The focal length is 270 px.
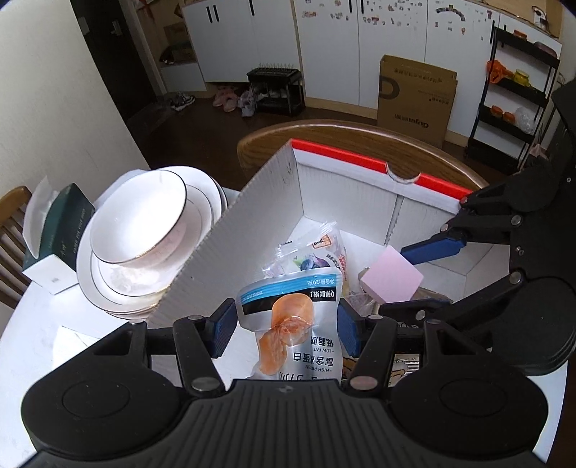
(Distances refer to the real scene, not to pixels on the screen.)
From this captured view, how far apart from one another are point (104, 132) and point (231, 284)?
1.084 meters

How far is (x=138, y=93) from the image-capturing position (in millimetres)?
2225

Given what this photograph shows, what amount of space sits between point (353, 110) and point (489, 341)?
6.164 ft

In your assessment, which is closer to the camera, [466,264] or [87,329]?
[466,264]

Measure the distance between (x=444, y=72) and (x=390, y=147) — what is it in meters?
1.298

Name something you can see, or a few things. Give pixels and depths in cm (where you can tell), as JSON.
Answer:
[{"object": "dark green tissue box", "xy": [58, 234], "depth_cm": 26.6}, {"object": "blueberry bread packet", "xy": [317, 256], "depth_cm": 22.7}, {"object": "blue band", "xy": [311, 282]}]

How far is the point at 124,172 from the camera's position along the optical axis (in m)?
1.050

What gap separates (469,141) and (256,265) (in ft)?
5.713

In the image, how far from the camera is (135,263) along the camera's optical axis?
0.213 m

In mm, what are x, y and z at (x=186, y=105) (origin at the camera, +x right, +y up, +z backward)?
(-928, 1265, -2194)

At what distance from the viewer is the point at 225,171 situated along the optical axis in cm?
155.0

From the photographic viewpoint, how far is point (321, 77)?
5.216ft

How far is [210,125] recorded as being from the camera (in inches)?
75.43

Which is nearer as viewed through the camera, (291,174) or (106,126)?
(291,174)

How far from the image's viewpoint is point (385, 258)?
206 mm

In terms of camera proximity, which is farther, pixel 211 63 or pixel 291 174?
pixel 211 63

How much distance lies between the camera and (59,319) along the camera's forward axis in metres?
0.274

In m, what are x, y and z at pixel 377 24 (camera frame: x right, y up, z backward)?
(0.519, 1.221, -1.098)
